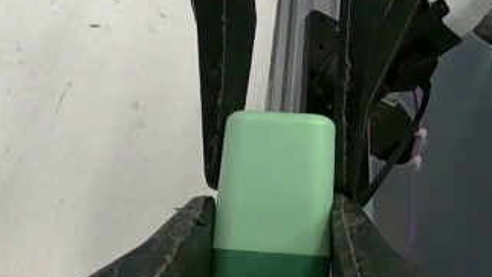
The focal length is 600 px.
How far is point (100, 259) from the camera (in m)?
0.37
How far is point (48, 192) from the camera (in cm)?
37.7
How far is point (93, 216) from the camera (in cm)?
38.6
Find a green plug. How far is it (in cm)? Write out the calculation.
Location: (271, 241)
Edges: (217, 209), (328, 215)
Size in the image = √((328 - 217)² + (215 - 209)²) = 111 px
Physical size ≈ 2.5 cm
Depth = focal length × physical size / size in the image = 600 × 2.5 / 111 = 13.5 cm
